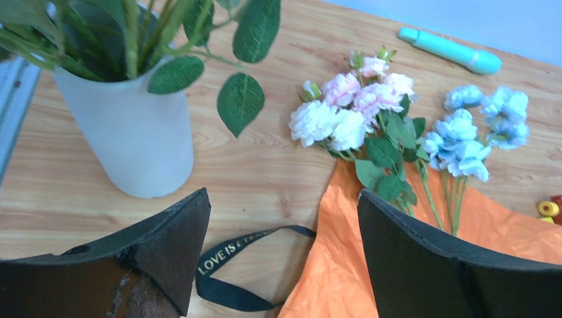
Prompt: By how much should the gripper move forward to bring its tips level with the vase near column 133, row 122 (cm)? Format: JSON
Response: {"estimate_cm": 6.4}

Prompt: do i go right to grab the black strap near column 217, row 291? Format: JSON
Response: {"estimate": false}

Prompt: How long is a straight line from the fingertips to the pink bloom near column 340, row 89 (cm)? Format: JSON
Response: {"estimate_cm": 31.7}

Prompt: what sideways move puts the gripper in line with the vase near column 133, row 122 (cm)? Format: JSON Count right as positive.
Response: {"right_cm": -10.4}

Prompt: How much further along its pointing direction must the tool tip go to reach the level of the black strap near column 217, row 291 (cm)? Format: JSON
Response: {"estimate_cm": 0.9}

